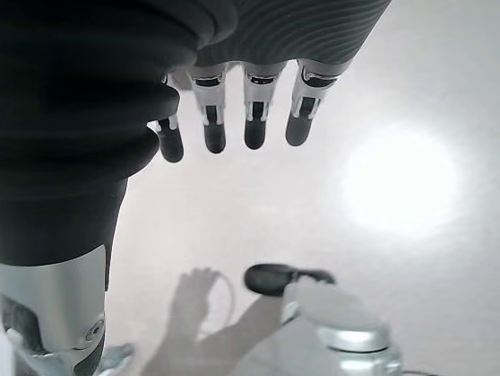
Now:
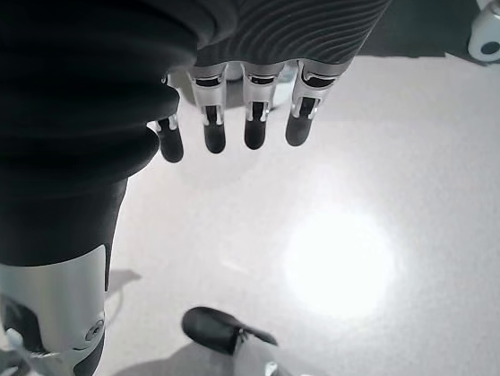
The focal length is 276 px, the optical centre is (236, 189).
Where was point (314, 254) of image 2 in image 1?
[348, 183]
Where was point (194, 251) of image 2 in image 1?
[234, 218]
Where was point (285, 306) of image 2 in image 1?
[334, 241]
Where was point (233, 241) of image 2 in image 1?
[266, 198]
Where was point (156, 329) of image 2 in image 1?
[225, 293]
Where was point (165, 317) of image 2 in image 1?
[229, 281]
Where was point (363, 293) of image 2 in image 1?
[411, 205]
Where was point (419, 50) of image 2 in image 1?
out of view
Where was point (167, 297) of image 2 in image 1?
[225, 264]
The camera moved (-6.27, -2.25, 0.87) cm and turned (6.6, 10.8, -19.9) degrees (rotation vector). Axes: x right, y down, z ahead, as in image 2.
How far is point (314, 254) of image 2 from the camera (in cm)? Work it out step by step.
Same point in image 1: (348, 183)
Lens distortion: small
Corrected for the turn = (348, 183) rotated by (-6.6, -10.8, 19.9) degrees = (283, 242)
Shift in x = 283 - 314 = -31 px
Pixels from centre = 283 - 236 = 47 px
Depth = (focal length · move right - pixels from centre · move ahead) / shift = (276 · (-6.27) - 47 · 0.87) / (-31) = (-1730.52 - 40.89) / (-31) = -1771.41 / (-31) = 57.1 cm
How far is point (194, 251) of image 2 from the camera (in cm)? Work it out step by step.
Same point in image 1: (234, 218)
Lens distortion: small
Corrected for the turn = (234, 218) rotated by (-6.6, -10.8, 19.9) degrees = (166, 239)
Shift in x = 166 - 194 = -28 px
Pixels from centre = 166 - 236 = -70 px
Depth = (focal length · move right - pixels from centre · move ahead) / shift = (276 · (-6.27) - (-70) · 0.87) / (-28) = (-1730.52 - (-60.9)) / (-28) = -1669.62 / (-28) = 59.6 cm
